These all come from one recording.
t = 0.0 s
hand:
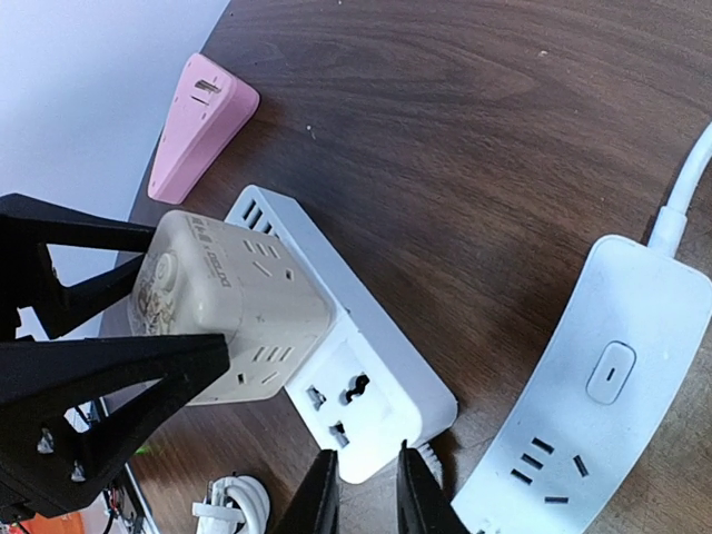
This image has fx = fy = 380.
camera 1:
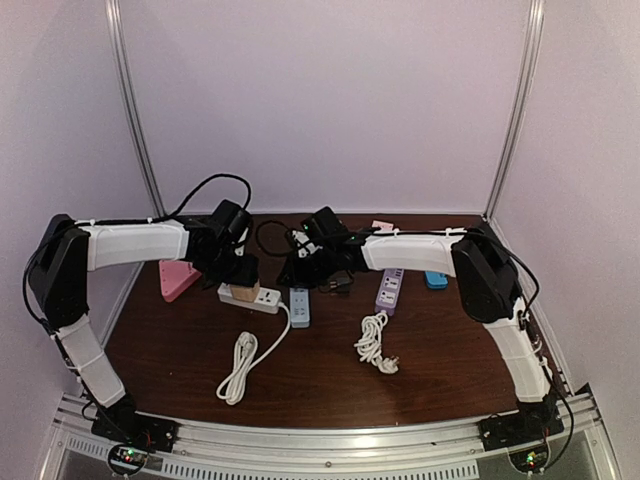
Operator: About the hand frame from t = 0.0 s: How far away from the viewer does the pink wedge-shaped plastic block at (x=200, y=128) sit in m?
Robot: Approx. 0.258 meters.
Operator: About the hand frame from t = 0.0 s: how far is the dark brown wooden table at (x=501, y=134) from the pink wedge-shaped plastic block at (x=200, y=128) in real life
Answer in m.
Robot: Approx. 0.218 meters.
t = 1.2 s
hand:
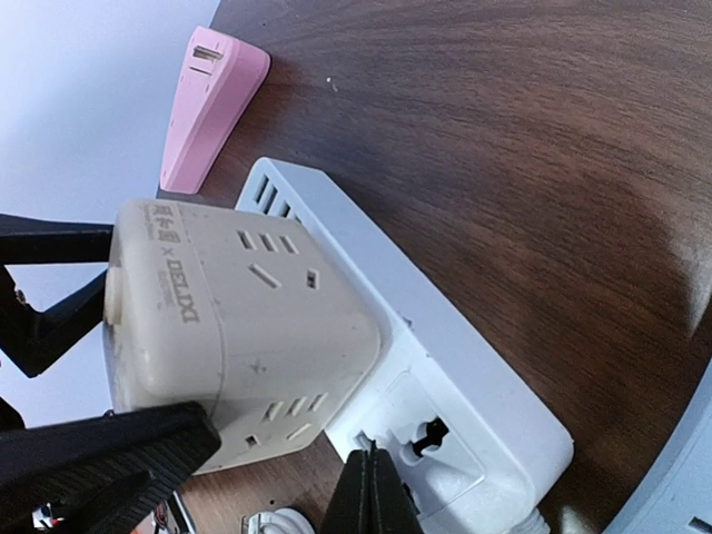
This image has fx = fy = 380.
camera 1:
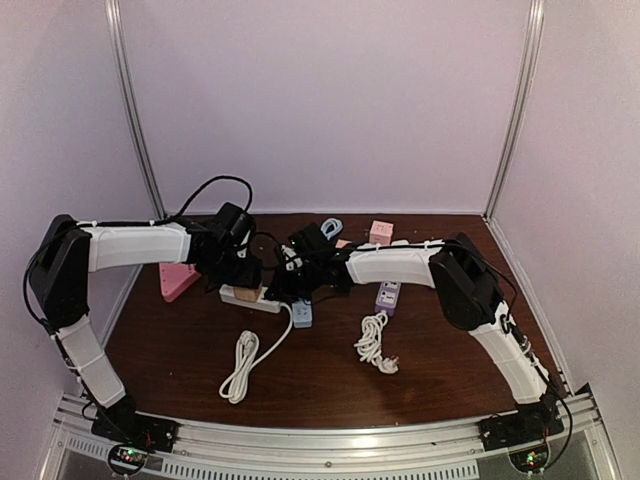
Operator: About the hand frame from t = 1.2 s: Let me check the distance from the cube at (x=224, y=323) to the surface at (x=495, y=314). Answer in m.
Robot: Approx. 0.077 meters.
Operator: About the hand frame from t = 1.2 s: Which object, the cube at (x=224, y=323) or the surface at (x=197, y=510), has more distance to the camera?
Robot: The surface at (x=197, y=510).
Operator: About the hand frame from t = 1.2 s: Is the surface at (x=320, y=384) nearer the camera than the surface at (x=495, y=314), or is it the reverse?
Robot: The surface at (x=320, y=384).
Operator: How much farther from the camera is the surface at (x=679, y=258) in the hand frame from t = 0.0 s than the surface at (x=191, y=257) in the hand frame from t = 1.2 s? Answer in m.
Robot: 0.024 meters.
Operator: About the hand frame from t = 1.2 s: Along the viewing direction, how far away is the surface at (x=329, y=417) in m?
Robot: Approx. 0.102 meters.
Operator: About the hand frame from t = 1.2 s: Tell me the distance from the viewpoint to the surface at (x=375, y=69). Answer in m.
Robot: Approx. 0.150 meters.
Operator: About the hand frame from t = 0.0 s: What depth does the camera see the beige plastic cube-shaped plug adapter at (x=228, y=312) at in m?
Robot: Approx. 0.108 meters.
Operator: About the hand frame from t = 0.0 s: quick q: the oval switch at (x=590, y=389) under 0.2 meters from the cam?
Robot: Yes.
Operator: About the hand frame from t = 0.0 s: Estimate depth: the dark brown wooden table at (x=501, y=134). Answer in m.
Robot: Approx. 0.150 meters.
